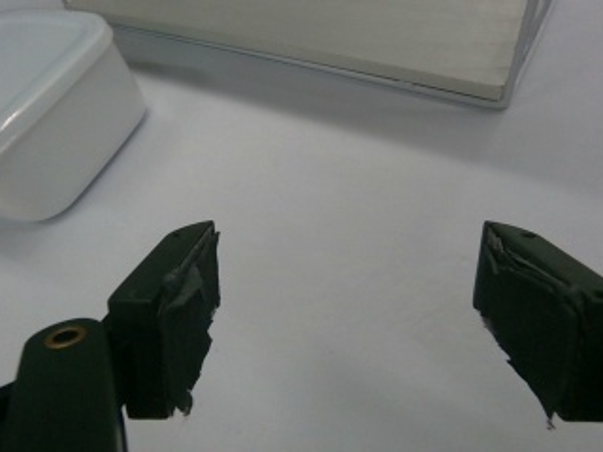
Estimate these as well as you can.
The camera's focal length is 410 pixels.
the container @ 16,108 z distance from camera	204 millimeters
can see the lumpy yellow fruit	no
